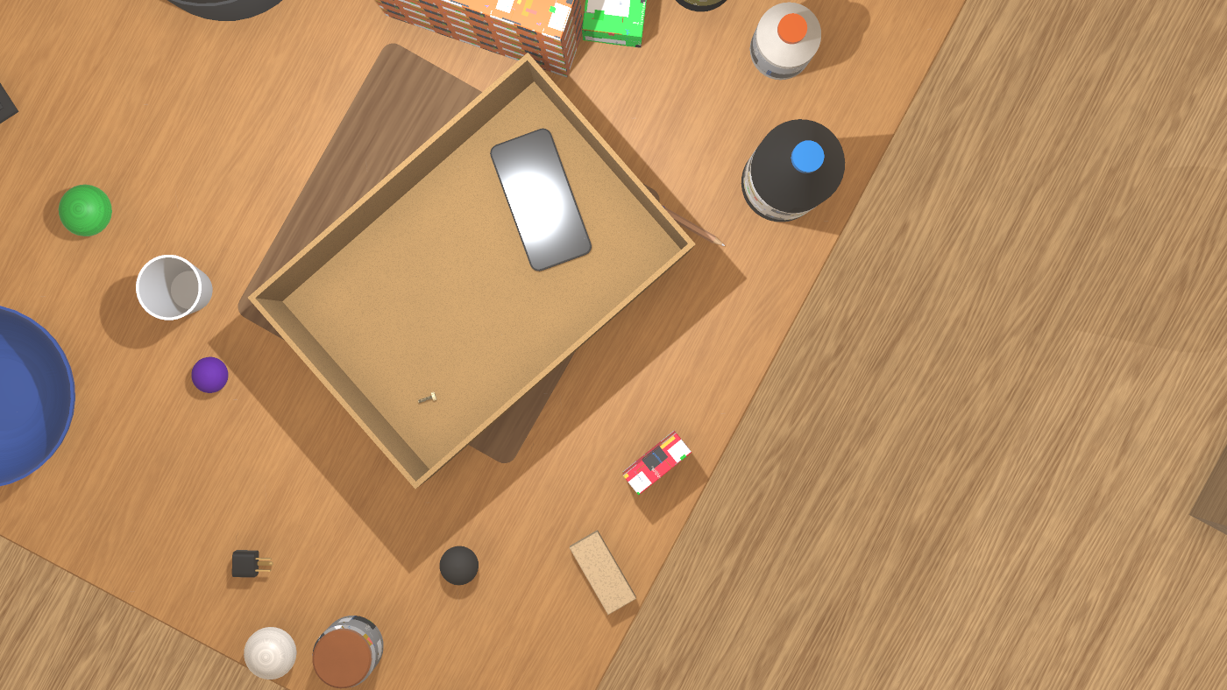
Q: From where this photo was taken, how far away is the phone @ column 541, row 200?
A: 2.19 m
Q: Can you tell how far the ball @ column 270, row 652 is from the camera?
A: 2.14 m
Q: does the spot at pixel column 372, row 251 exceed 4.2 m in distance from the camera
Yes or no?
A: no
